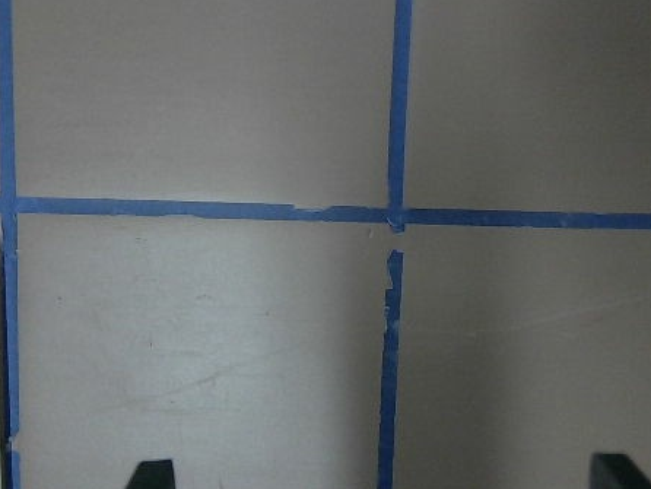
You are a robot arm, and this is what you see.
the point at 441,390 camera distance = 0.434 m
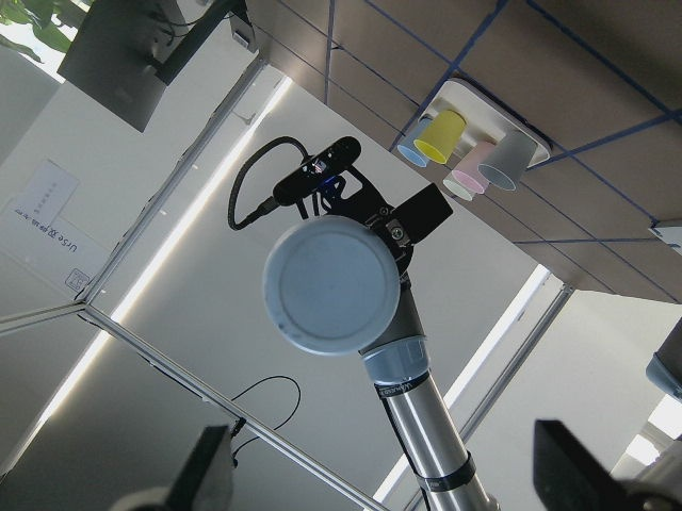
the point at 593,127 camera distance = 0.702 m
